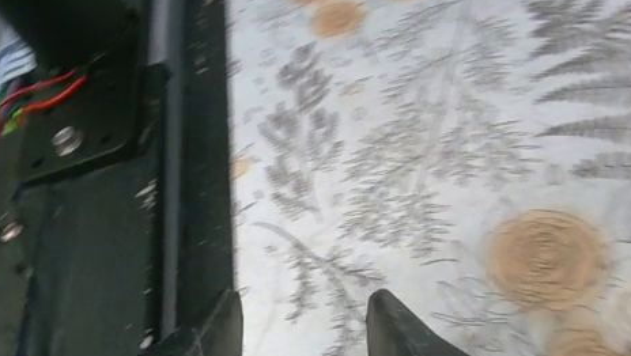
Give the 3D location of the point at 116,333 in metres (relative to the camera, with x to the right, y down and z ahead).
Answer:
(-0.080, 0.062, 0.230)

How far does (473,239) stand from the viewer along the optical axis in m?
0.213

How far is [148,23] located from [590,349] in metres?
0.305

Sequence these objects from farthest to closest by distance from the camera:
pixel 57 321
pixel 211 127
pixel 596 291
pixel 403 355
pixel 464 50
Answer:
pixel 211 127 → pixel 464 50 → pixel 57 321 → pixel 596 291 → pixel 403 355

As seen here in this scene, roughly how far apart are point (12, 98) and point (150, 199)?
0.480 feet

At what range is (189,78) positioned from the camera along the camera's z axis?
0.341 m

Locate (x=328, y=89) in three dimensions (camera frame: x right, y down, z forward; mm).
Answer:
(6, -42, 286)

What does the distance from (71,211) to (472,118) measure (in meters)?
0.192

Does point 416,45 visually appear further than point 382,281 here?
Yes

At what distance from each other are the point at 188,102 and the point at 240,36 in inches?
1.87

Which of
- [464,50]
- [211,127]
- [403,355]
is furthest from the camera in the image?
[211,127]

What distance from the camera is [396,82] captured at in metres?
0.275

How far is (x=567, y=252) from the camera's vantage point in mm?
199

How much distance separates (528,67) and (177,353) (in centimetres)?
21.1

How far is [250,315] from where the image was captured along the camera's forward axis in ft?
0.724

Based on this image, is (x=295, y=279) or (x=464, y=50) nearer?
(x=295, y=279)

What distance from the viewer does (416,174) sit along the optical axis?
23.9cm

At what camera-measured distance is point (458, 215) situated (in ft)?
0.726

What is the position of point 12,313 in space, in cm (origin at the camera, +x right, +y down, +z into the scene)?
(-13.3, 5.9, 25.1)

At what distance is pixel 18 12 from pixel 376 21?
0.186 meters

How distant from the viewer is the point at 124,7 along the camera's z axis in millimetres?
356

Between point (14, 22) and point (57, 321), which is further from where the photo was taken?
point (14, 22)

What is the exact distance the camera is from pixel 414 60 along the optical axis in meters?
0.280
